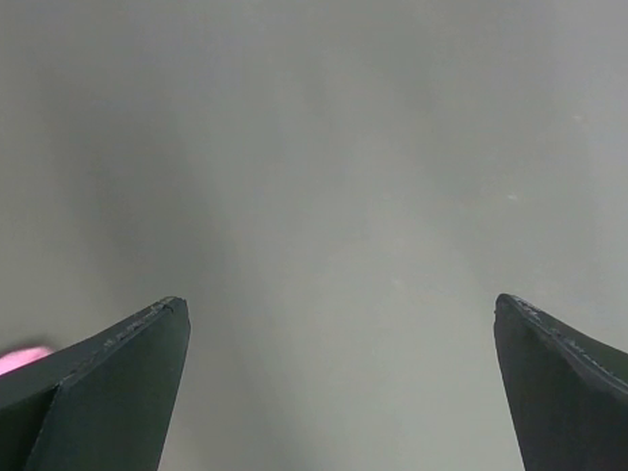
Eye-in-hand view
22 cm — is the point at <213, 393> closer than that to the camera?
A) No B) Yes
A) No
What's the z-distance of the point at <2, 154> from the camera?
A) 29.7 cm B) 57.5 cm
A) 29.7 cm
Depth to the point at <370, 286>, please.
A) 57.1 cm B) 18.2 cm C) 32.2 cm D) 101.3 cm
C) 32.2 cm
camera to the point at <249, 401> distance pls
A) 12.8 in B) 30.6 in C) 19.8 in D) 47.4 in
A) 12.8 in
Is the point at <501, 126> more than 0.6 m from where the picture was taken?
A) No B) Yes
A) No
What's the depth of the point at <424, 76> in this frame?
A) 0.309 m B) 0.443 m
A) 0.309 m
